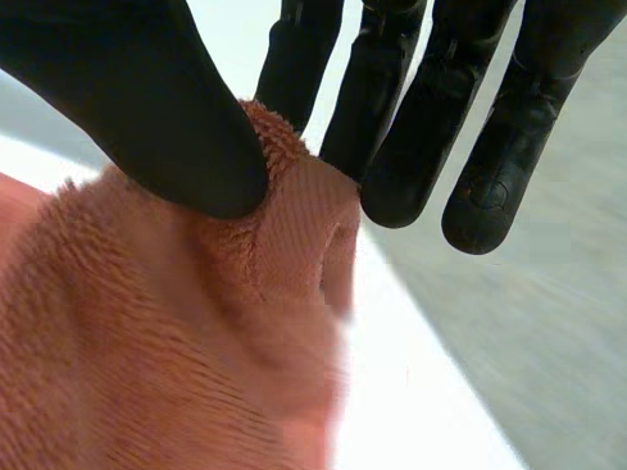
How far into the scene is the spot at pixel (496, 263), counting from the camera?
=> 647 mm.
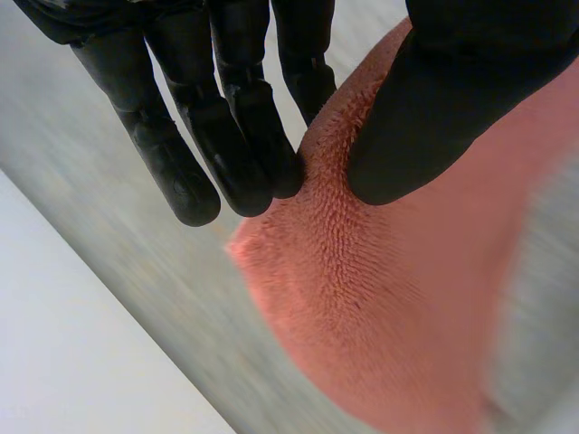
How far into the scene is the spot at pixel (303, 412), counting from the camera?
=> 640 mm.
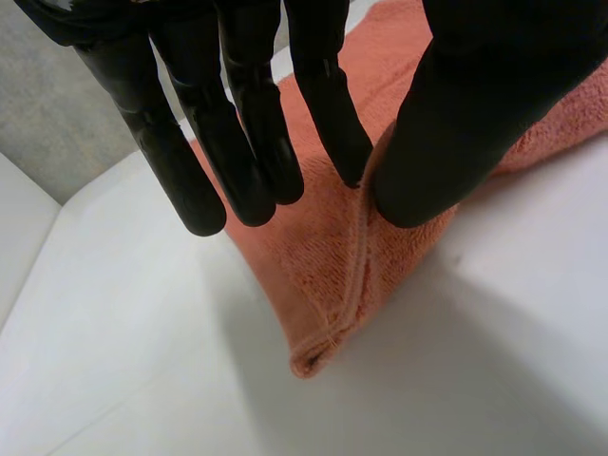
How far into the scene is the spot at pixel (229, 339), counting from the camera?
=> 182 mm.
